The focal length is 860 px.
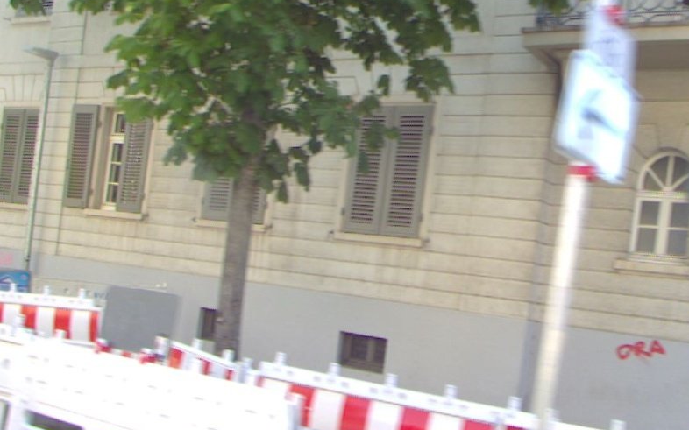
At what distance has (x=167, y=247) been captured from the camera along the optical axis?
13642 mm

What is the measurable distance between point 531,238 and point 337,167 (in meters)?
3.07

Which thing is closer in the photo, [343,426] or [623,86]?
[623,86]

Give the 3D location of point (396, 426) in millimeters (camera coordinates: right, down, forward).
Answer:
(327, 1253, 5240)

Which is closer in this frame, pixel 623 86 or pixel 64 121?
pixel 623 86

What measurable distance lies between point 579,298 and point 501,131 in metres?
2.18

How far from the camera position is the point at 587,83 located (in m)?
2.90

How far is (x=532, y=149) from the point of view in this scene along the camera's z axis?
10369 mm

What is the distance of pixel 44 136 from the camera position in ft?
50.8

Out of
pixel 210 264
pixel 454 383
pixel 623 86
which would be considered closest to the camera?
pixel 623 86

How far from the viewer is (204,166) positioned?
7513 mm

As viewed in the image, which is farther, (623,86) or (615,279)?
(615,279)

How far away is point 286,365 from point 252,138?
213 inches

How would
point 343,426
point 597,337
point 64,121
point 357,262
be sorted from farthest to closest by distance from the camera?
point 64,121, point 357,262, point 597,337, point 343,426

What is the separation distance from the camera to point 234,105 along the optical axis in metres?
7.00

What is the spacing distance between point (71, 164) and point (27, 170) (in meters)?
1.66

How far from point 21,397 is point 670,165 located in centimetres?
765

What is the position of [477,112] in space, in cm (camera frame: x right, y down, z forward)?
(168, -122, 1091)

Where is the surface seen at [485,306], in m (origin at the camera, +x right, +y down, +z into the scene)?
(1.74, 1.08, 10.48)

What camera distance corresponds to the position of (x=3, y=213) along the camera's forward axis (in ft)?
54.0

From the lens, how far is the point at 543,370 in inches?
401

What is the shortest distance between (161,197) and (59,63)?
3.50 m

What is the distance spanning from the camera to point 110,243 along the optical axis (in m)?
14.4
